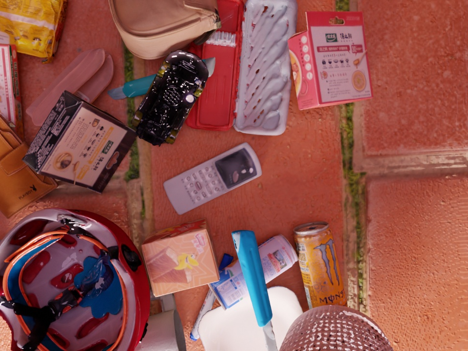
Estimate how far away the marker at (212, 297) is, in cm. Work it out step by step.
Edge pixels: (229, 254), (192, 340)
True size across the view ≈ 14.7 cm
Size in pixels = √((229 - 192)² + (340 - 254)²) = 94 px
Focal length ≈ 450 px
Depth = focal length · true size / size in pixels = 450 · 14.7 / 94 = 70.4 cm
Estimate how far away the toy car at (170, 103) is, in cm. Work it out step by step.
Edge pixels: (195, 54), (146, 141)
True size across the view ≈ 14.2 cm
Size in pixels = √((195 - 146)² + (141 - 54)²) = 100 px
Depth = focal length · true size / size in pixels = 450 · 14.2 / 100 = 63.9 cm
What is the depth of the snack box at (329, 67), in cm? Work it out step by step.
Edge pixels: (329, 11), (329, 105)
True size across the view ≈ 13.5 cm
Size in pixels = 105 - 11 = 94 px
Depth = focal length · true size / size in pixels = 450 · 13.5 / 94 = 64.6 cm
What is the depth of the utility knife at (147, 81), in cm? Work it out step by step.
Edge pixels: (108, 95), (214, 65)
True size across the view ≈ 16.1 cm
Size in pixels = √((214 - 108)² + (95 - 65)²) = 110 px
Depth = focal length · true size / size in pixels = 450 · 16.1 / 110 = 65.9 cm
